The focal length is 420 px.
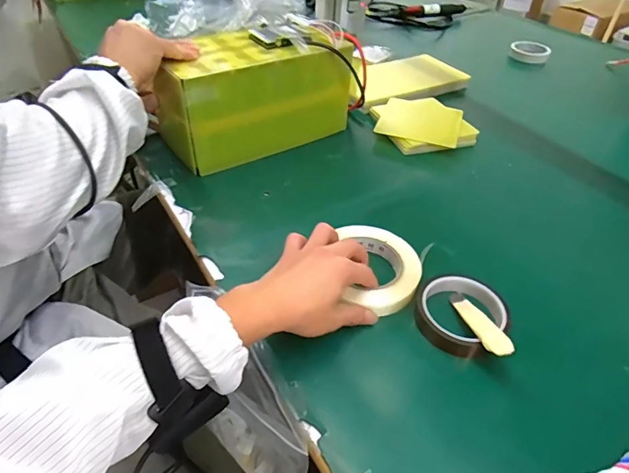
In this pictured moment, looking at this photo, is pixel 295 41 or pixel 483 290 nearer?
pixel 483 290

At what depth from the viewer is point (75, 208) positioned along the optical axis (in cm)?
38.6

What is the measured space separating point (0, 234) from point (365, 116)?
23.40 inches

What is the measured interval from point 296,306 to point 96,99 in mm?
294

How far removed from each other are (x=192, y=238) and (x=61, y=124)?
7.49 inches

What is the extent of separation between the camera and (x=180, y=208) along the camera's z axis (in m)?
0.567

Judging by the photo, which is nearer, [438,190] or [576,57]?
[438,190]

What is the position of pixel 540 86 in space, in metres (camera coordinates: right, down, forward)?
(0.540, -0.359, 1.002)

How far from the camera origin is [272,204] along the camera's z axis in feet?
1.881

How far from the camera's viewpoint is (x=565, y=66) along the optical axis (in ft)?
3.232

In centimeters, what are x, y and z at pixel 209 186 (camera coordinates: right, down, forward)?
(-15.2, -7.3, 60.9)

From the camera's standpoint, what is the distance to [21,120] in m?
0.350

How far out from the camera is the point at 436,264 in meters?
0.473

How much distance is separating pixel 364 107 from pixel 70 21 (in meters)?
1.091

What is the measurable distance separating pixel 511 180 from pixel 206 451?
0.907 m

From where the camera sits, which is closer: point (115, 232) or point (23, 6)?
point (115, 232)

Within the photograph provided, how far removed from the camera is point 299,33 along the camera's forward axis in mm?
625

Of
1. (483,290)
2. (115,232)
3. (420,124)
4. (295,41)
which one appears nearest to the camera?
(483,290)

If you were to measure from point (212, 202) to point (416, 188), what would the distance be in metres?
0.290

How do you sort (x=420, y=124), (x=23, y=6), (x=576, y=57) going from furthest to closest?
(x=23, y=6) > (x=576, y=57) > (x=420, y=124)

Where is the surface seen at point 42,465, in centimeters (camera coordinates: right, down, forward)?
(-17.1, 14.4, 26.4)

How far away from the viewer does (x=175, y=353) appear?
318mm

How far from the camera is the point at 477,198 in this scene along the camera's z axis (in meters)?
0.601
